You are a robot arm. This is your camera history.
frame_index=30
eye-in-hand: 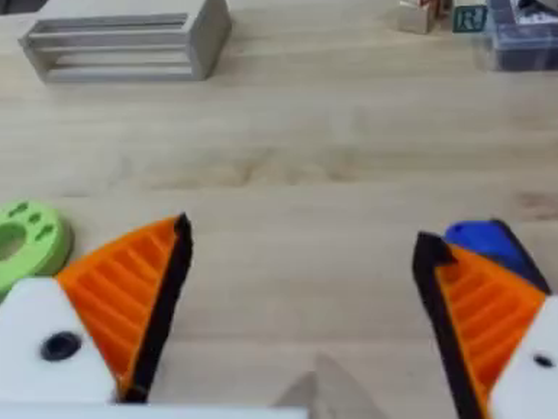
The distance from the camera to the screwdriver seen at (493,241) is 31.9 cm.
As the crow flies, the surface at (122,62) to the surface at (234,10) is 14.8 cm.
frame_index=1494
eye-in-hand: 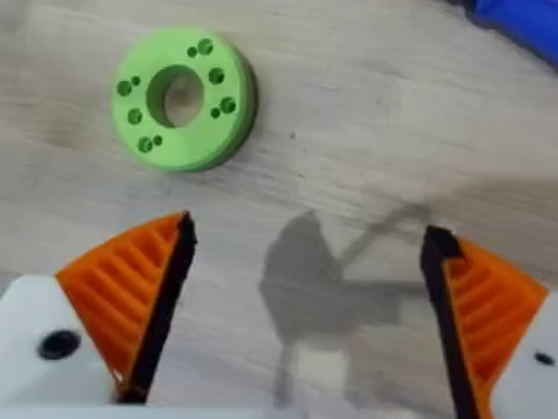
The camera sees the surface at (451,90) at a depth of 29.2 cm.
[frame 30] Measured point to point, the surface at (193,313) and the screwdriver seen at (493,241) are 20.0 cm apart.
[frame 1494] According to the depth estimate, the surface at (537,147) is 27.9 cm from the camera.
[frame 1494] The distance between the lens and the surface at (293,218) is 31.6 cm.
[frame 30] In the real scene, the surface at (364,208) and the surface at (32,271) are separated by 24.4 cm, point to point.
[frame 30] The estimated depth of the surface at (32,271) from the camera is 38.4 cm.
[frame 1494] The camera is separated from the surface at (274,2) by 32.2 cm.
